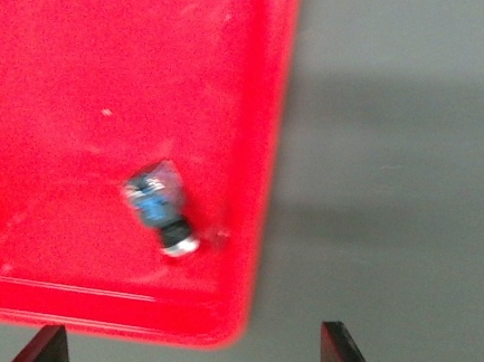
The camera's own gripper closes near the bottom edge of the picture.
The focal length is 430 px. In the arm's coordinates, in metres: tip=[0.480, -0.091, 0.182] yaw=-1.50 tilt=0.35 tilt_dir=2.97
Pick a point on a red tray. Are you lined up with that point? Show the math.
Red tray: at (62, 54)
Going straight down, the gripper lands at: (229, 171)
Error right in the image ~ -0.116 m
Error up in the image ~ 0.086 m
Image right, in the arm's axes = (cos(yaw), sin(yaw)) = (cos(-1.50), sin(-1.50)) = (0.071, -0.997)
Image up, in the arm's axes = (-sin(yaw), cos(yaw)) = (0.997, 0.071)
Move = error right * image right + error up * image up = -0.116 * (0.071, -0.997) + 0.086 * (0.997, 0.071) = (0.078, 0.122) m
Goal = tip + move = (0.480, -0.091) + (0.078, 0.122) = (0.558, 0.031) m
Length of the move = sqrt(0.078**2 + 0.122**2) = 0.145 m
Lined up (within 0.02 m)? 0.145 >= 0.02, so no
